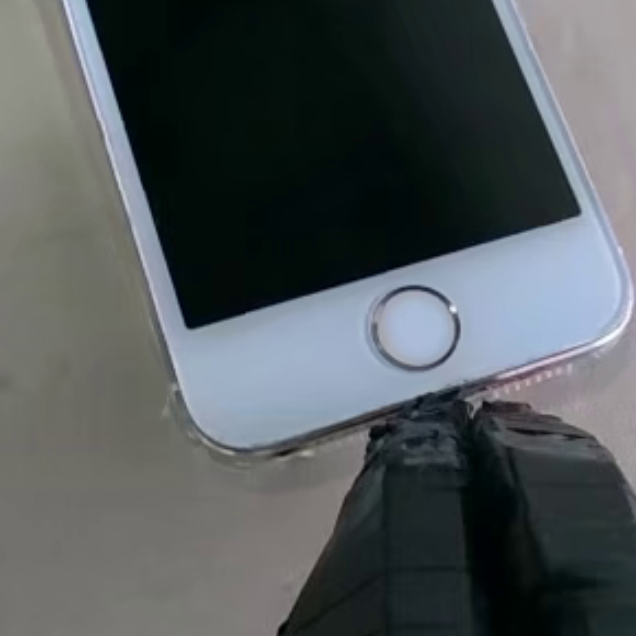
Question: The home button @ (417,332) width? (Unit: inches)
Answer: 0.4 inches

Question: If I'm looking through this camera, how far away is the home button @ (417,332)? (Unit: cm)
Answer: 10.8 centimeters

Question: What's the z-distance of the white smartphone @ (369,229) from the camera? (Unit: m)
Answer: 0.110 meters

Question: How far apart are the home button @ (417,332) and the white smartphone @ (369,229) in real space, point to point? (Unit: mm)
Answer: 15 millimeters

